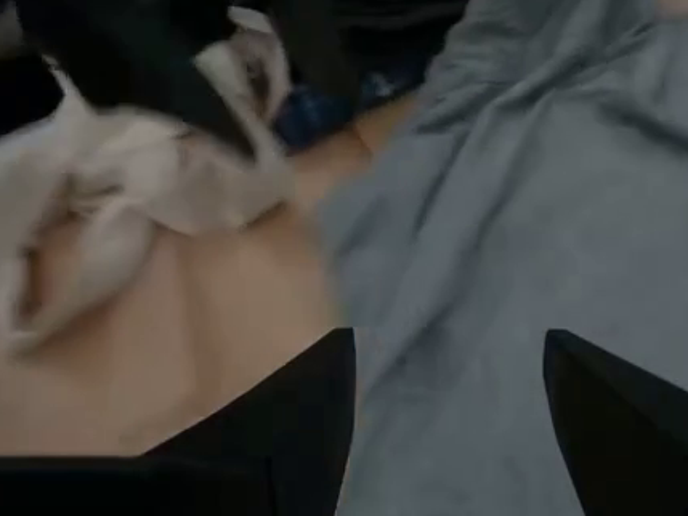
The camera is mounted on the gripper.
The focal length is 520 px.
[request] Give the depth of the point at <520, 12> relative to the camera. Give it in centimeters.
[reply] 32.5
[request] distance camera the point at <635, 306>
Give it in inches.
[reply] 8.2
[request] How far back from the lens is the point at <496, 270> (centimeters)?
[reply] 24.6
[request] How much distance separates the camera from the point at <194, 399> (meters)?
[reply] 0.265
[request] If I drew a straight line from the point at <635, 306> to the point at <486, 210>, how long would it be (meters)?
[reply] 0.091
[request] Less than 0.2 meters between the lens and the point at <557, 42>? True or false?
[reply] False
